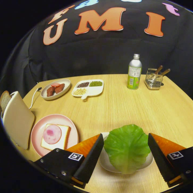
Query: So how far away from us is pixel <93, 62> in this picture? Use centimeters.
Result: 65.5
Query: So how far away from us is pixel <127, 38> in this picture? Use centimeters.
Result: 47.3
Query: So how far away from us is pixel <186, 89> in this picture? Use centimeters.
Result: 51.0
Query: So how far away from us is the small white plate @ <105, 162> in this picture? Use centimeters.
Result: 16.0
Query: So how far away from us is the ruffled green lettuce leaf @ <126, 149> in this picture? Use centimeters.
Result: 14.3
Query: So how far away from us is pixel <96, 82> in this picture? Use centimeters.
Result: 50.1
